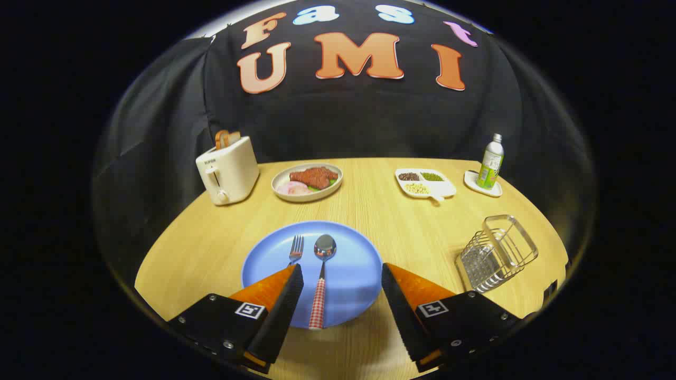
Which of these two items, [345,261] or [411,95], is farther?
[411,95]

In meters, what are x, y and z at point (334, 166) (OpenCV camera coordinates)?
(-0.023, -0.104, 0.504)

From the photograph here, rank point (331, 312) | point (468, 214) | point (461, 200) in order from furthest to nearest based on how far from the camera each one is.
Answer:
point (461, 200), point (468, 214), point (331, 312)

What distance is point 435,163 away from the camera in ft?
1.901

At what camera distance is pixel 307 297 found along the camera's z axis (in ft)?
0.622

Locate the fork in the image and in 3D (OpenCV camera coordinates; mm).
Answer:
(296, 249), at (-75, 98, 265)

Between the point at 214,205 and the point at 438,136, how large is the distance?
2.976 feet

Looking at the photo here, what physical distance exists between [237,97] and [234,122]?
0.514ft

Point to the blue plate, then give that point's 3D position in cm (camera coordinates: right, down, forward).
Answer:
[359, 263], at (2.6, 11.2, 23.6)

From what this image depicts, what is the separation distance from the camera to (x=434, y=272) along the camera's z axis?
212mm

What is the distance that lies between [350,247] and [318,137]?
59.9 centimetres

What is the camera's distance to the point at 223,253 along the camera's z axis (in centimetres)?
25.8

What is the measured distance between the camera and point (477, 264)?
0.172 m

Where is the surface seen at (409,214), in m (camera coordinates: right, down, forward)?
(0.140, 0.041, 0.344)

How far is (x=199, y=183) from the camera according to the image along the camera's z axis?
711 mm

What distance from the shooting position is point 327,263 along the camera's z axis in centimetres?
24.2

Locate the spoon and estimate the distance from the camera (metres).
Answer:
(322, 274), 0.214 metres

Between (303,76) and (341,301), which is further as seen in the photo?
(303,76)

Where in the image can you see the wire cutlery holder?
(496,253)

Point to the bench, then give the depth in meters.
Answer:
(401, 221), 0.325 meters

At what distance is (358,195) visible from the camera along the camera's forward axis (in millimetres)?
422

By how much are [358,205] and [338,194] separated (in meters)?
0.070
